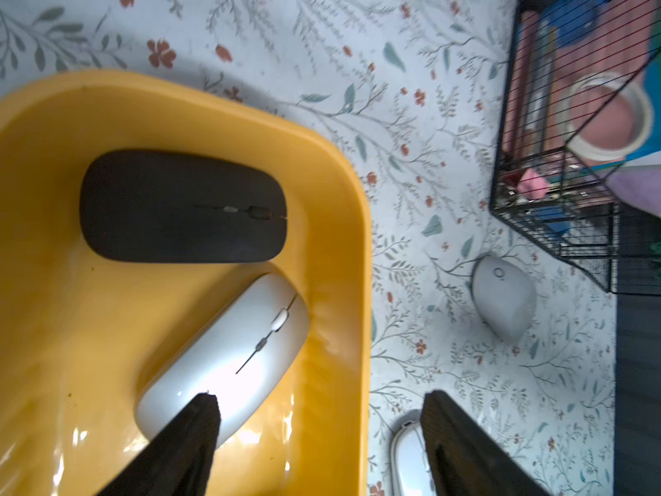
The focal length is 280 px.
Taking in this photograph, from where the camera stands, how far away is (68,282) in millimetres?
132

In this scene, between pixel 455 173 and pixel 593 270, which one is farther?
pixel 593 270

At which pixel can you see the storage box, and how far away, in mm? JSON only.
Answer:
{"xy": [6, 300], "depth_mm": 99}

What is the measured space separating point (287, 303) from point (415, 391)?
17.2 centimetres

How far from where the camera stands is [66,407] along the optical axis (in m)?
0.132

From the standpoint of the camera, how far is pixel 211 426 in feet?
0.295

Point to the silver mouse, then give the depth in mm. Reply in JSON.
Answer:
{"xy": [229, 356], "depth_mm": 152}

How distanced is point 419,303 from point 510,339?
0.137m

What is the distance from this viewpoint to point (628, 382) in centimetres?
59.0

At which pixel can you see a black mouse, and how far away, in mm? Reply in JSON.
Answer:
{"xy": [177, 206], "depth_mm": 143}

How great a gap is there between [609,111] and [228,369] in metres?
0.464

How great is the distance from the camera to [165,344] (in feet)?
0.513

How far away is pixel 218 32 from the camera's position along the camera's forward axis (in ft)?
0.599

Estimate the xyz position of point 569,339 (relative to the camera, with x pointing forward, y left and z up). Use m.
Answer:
(0.460, -0.376, -0.136)

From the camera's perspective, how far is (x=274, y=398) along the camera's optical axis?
19.1cm

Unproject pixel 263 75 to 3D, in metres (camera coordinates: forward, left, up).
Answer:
(0.199, 0.049, 0.117)

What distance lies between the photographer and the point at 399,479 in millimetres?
236

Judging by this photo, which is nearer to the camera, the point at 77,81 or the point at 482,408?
the point at 77,81

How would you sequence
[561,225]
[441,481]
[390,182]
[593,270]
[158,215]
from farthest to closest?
[593,270] > [561,225] > [390,182] > [158,215] > [441,481]

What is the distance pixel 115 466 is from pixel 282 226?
153 millimetres
